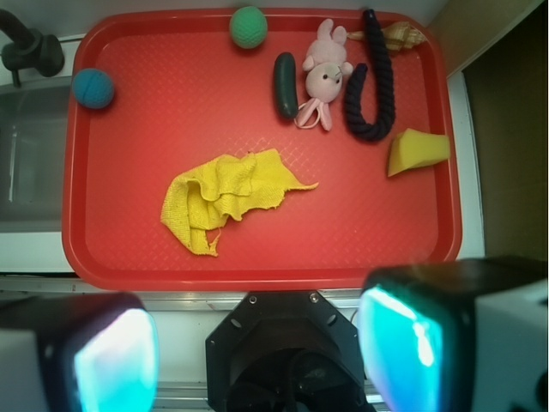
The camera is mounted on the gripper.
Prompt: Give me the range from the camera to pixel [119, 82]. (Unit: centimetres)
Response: I'd say 28.0 centimetres.

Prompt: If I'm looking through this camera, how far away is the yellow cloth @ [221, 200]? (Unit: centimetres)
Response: Looks like 23.8 centimetres.

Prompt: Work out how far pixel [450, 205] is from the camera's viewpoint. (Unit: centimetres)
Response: I'd estimate 27.3 centimetres.

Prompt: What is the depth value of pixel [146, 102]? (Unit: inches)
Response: Approximately 11.0 inches.

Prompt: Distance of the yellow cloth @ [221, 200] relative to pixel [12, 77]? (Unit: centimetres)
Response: They're about 28.1 centimetres apart.

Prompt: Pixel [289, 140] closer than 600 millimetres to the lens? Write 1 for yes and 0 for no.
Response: 1

